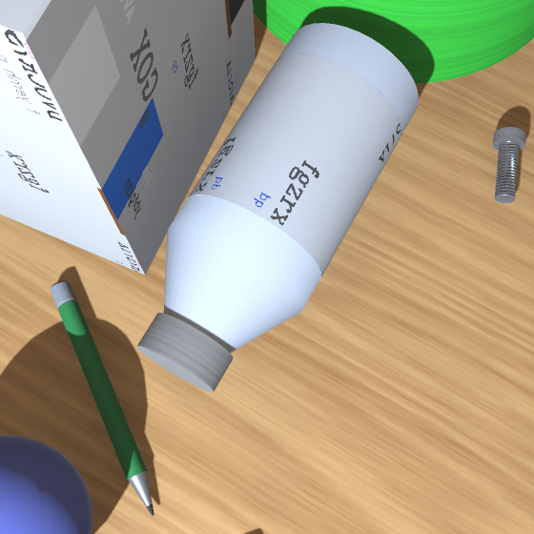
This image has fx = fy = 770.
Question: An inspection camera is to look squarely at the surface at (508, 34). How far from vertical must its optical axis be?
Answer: 89 deg

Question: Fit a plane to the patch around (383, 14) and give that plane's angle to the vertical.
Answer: 0 deg

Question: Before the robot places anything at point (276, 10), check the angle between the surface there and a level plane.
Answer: 89 deg

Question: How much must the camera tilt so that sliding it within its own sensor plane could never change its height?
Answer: 19 deg

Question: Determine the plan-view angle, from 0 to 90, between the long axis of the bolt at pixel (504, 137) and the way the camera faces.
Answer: 12 deg

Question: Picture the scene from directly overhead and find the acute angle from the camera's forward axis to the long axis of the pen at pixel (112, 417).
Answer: 24 deg

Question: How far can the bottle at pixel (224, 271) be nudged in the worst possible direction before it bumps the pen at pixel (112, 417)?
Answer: 0.8 inches

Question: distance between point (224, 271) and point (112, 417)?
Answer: 2.8 inches

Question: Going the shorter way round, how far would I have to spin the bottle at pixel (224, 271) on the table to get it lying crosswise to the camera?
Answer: 61 deg

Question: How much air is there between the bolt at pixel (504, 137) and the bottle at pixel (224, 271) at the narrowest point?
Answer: 1.5 inches

